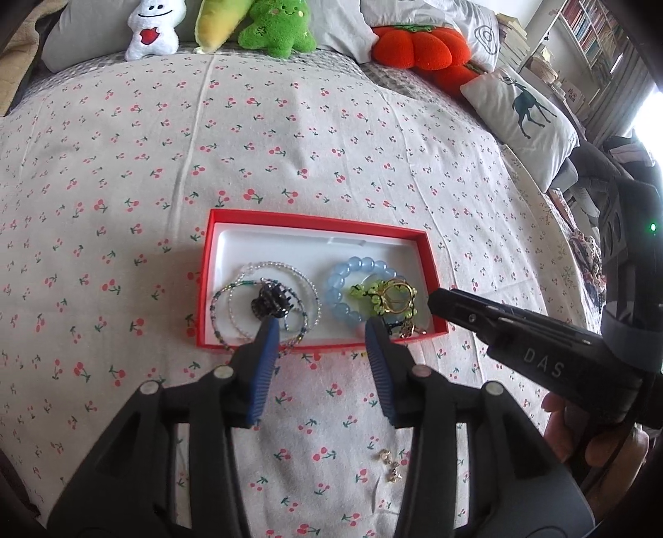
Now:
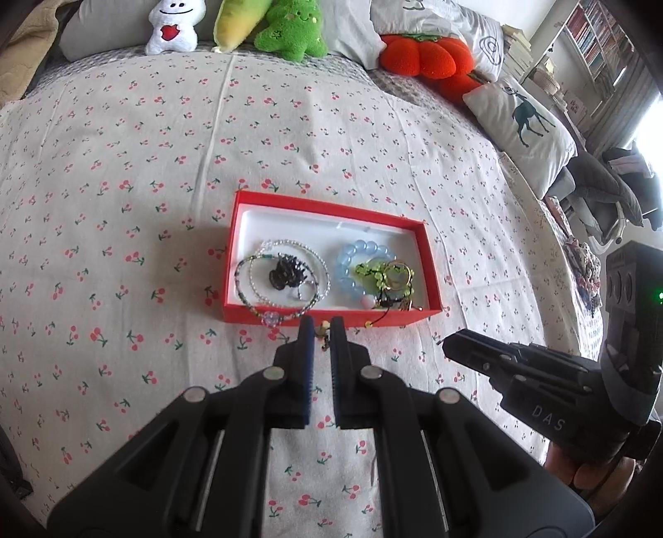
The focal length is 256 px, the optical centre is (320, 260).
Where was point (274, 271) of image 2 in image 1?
[256, 300]
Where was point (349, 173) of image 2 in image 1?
[342, 176]
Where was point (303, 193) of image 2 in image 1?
[290, 203]
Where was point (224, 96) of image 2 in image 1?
[204, 99]
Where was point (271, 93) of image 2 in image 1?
[254, 92]
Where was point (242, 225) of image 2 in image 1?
[218, 248]
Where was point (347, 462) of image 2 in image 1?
[347, 491]
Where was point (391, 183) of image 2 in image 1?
[388, 185]
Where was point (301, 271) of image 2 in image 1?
[286, 299]
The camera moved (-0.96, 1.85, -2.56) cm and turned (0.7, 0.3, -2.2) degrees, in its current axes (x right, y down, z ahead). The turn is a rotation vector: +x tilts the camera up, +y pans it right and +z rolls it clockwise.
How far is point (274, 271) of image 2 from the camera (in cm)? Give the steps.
Match in image 1: (256, 300)
Lens distortion: small
With the camera's turn undone = (256, 300) rotated by (-0.7, -0.3, 2.2) degrees = (253, 301)
Disparity in y = 301 - 271 = 30 px
Pixels from centre = 301 - 260 = 41 px
Depth = (focal length * move down - pixels from centre * move ahead) / disparity = (256 * 1.85 - 41 * (-2.56)) / 30 = (473.6 - (-104.96)) / 30 = 578.56 / 30 = 19.3 cm
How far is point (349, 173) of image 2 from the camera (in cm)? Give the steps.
Match in image 1: (342, 176)
Lens distortion: small
With the camera's turn undone = (342, 176) rotated by (-0.7, -0.3, 2.2) degrees = (344, 180)
Disparity in y = 180 - 173 = 7 px, too small to triangulate
Depth by eye ~ 31.5 cm
